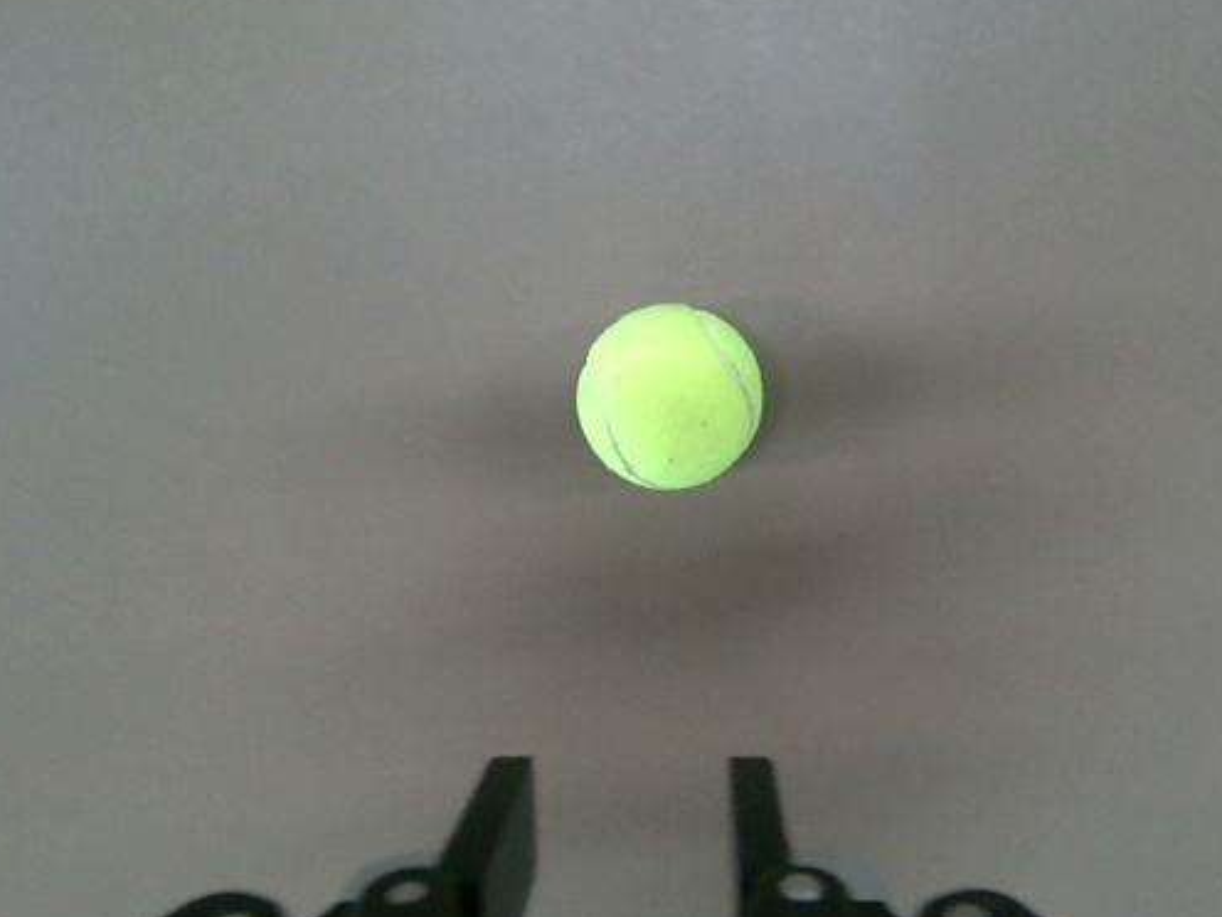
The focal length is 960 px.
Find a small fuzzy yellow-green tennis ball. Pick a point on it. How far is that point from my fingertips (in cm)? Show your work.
Where the fingertips would meet: at (627, 810), depth ~ 16.4 cm
Small fuzzy yellow-green tennis ball: at (671, 378), depth ~ 32.1 cm
Ahead = object depth - fingertip depth = 32.1 - 16.4 = 15.7 cm
Right of the fingertips ~ 0.5 cm
Down from the fingertips ~ -8.6 cm
Total distance = sqrt(ahead**2 + right**2 + down**2) = sqrt(15.7**2 + 0.5**2 + (-8.6)**2) = 17.9 cm
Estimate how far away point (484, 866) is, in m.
0.13
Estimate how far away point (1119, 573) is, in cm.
38.3
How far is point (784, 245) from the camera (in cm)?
35.2
